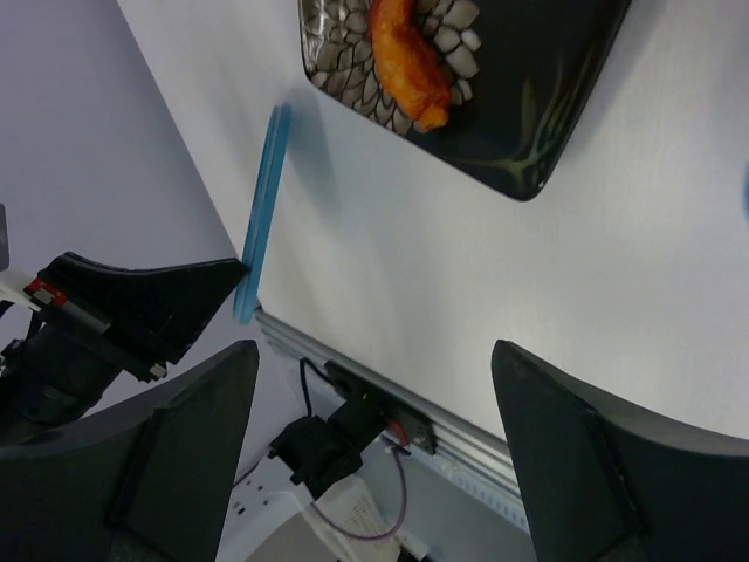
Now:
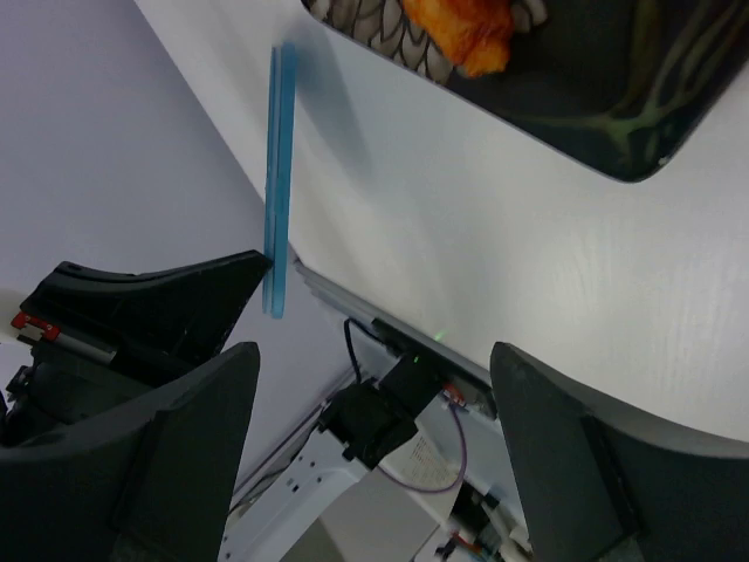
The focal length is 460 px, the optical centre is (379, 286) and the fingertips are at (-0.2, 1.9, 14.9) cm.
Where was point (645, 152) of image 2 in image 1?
[531, 182]
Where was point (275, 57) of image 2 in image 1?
[275, 114]
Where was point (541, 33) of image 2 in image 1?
[468, 105]
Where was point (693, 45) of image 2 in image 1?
[552, 114]
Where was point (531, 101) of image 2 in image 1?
[462, 149]
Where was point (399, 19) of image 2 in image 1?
[375, 91]
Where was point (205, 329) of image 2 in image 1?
[186, 318]
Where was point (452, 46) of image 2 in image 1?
[411, 107]
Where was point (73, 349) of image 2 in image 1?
[74, 316]
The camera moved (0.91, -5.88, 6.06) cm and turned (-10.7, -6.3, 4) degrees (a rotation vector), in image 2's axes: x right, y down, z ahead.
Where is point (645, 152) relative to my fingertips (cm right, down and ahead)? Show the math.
Match in image 1: (531, 182)
Lens distortion: small
Without the rotation = (531, 182) rotated by (10.7, 6.3, -4) degrees = (590, 66)
Shift in y = 66 - 152 = -86 px
Pixels from centre = 66 - 286 = -220 px
Depth = (focal length * move down - pixels from centre * move ahead) / shift = (460 * (-5.88) - (-220) * 6.06) / (-86) = (-2704.8 - (-1333.2)) / (-86) = -1371.6 / (-86) = 15.9 cm
Right of the camera = (x - centre x) * depth / focal length = (645 - 379) * 15.9 / 460 = 9.2 cm
Down from the camera = (y - centre y) * depth / focal length = (152 - 286) * 15.9 / 460 = -4.6 cm
From the fingertips = (right, down, depth) - fingertips = (9.2, -4.6, 15.9) - (-0.2, 1.9, 14.9) = (9.4, -6.5, 1.0) cm
Would the fingertips close on that exact spot? no
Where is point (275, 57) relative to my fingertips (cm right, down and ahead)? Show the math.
Match in image 1: (275, 114)
Lens distortion: small
Without the rotation = (275, 114) rotated by (10.7, 6.3, -4) degrees = (305, 19)
Shift in y = 19 - 57 = -38 px
Pixels from centre = 19 - 286 = -267 px
Depth = (focal length * move down - pixels from centre * move ahead) / shift = (460 * (-5.88) - (-267) * 6.06) / (-38) = (-2704.8 - (-1618.02)) / (-38) = -1086.78 / (-38) = 28.6 cm
Right of the camera = (x - centre x) * depth / focal length = (275 - 379) * 28.6 / 460 = -6.5 cm
Down from the camera = (y - centre y) * depth / focal length = (57 - 286) * 28.6 / 460 = -14.2 cm
From the fingertips = (right, down, depth) - fingertips = (-6.5, -14.2, 28.6) - (-0.2, 1.9, 14.9) = (-6.3, -16.1, 13.7) cm
Would the fingertips close on that exact spot? no
